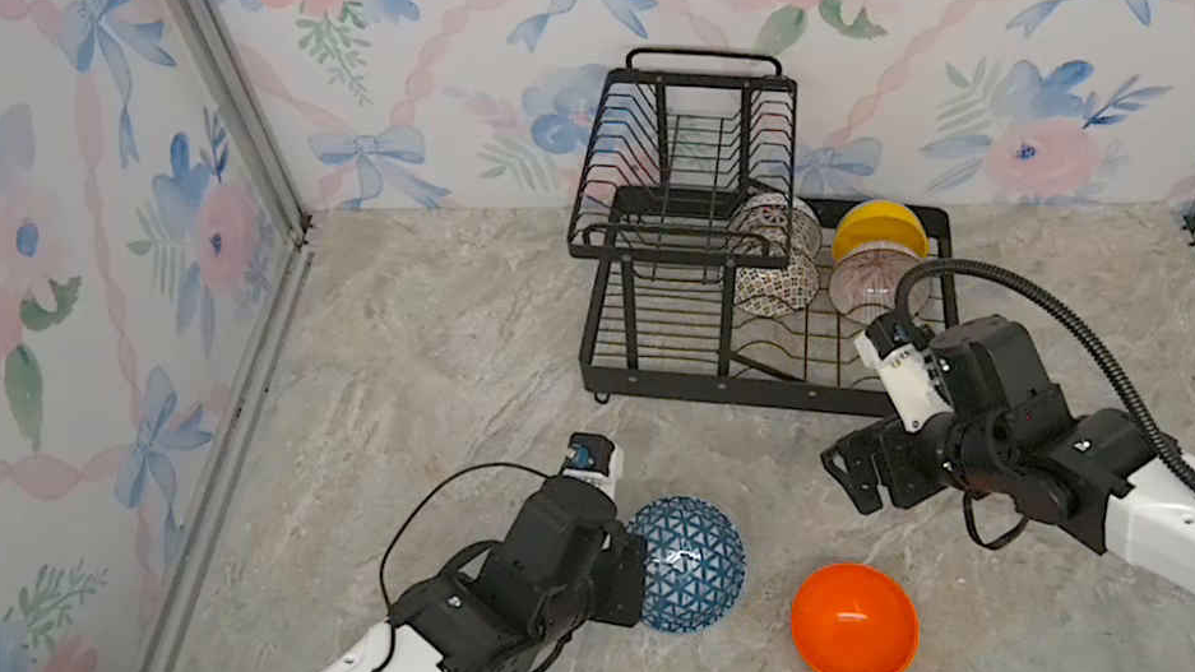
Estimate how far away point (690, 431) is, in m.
1.03
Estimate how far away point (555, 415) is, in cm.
104.5
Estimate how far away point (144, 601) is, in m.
0.94
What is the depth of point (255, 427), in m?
1.05
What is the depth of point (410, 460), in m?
1.00
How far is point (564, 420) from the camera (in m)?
1.04
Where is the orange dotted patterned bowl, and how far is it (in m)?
(791, 287), 1.122 m
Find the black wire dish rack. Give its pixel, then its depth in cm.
(711, 282), 90.3 cm
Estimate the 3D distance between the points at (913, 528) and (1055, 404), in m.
0.35
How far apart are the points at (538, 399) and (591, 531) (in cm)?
42.8
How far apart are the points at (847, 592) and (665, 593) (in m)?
0.16
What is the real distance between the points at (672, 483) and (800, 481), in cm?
13.3
